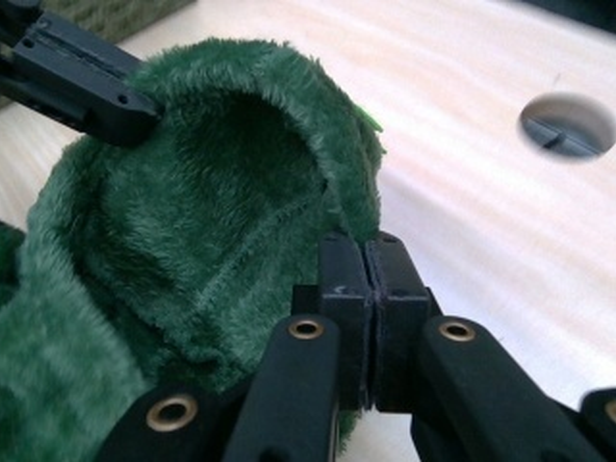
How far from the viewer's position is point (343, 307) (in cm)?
7.5

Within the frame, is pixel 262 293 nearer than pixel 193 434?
No

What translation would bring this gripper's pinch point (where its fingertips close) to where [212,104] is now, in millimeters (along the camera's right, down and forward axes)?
(-38, -44, 7)

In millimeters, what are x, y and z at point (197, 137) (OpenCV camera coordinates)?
(-33, -28, 126)

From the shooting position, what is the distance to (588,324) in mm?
173

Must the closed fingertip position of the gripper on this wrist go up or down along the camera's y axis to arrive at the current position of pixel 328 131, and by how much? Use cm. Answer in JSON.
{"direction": "up", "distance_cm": 3.1}

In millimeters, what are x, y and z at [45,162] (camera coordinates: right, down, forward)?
(-168, -44, 268)

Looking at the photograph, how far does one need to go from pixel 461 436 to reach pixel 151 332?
0.115m

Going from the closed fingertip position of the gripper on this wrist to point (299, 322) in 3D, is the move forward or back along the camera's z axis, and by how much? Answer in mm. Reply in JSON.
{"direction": "back", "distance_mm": 41}

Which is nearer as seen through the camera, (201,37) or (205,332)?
(205,332)

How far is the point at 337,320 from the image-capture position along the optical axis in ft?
0.249

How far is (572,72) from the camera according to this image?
0.247 meters

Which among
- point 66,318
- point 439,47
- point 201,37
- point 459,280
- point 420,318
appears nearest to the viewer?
point 420,318

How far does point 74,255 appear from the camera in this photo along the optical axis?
13.2 centimetres

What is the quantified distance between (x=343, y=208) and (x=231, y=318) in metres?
0.062

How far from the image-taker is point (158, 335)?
14.3 centimetres

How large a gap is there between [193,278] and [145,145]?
0.152 ft

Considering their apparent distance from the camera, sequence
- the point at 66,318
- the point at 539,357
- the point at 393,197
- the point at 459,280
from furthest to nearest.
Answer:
the point at 393,197
the point at 459,280
the point at 539,357
the point at 66,318

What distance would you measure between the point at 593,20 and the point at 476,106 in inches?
54.24

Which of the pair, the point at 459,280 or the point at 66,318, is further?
the point at 459,280

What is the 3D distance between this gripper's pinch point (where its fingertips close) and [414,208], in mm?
112

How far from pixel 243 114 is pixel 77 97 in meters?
0.050

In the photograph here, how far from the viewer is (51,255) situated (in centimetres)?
12.5

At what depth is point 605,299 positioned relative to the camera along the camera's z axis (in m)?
0.177

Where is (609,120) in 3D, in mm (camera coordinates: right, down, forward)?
(166, -61, 226)

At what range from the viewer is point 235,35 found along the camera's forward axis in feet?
1.027

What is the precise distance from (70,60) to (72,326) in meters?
0.079
